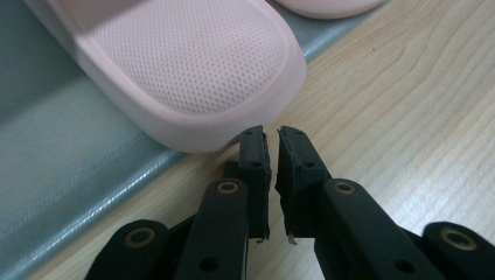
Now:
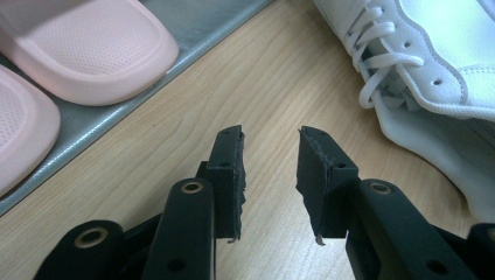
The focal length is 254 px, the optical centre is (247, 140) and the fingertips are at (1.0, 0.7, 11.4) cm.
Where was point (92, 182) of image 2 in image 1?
[316, 99]
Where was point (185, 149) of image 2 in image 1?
[411, 80]
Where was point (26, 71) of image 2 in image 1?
out of view
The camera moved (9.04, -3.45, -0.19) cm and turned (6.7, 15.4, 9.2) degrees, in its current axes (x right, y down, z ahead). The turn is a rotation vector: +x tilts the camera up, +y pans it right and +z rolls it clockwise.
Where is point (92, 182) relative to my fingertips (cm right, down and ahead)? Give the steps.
In image 1: (316, 99)
Lens distortion: small
Corrected for the turn = (316, 99) rotated by (-6.7, -15.4, -9.2) degrees = (241, 125)
Parallax in x = 241 - 92 = 149 px
Pixels from centre = 241 - 247 = -6 px
Depth = (focal length * move right - pixels from centre * move ahead) / parallax = (254 * 9.04 - (-6) * (-0.19)) / 149 = (2296.16 - 1.14) / 149 = 2295.02 / 149 = 15.4 cm
Right of the camera = (x - centre x) * depth / focal length = (92 - 247) * 15.4 / 254 = -9.4 cm
Down from the camera = (y - centre y) * depth / focal length = (182 - 140) * 15.4 / 254 = 2.5 cm
From the fingertips = (right, down, depth) - fingertips = (-9.4, 2.5, 15.4) - (1.0, 0.7, 11.4) = (-10.4, 1.8, 4.0) cm
Between the fingers? no
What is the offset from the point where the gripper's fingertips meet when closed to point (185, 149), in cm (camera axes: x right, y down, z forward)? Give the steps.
In image 1: (411, 80)
Lens distortion: small
Corrected for the turn = (411, 80) rotated by (-6.7, -15.4, -9.2) degrees = (317, 99)
Parallax in x = 317 - 185 = 132 px
Pixels from centre = 317 - 247 = 70 px
Depth = (focal length * move right - pixels from centre * move ahead) / parallax = (254 * 9.04 - 70 * (-0.19)) / 132 = (2296.16 - (-13.3)) / 132 = 2309.46 / 132 = 17.5 cm
Right of the camera = (x - centre x) * depth / focal length = (185 - 247) * 17.5 / 254 = -4.3 cm
Down from the camera = (y - centre y) * depth / focal length = (149 - 140) * 17.5 / 254 = 0.6 cm
From the fingertips = (right, down, depth) - fingertips = (-4.3, 0.6, 17.5) - (1.0, 0.7, 11.4) = (-5.3, -0.1, 6.1) cm
Between the fingers? no
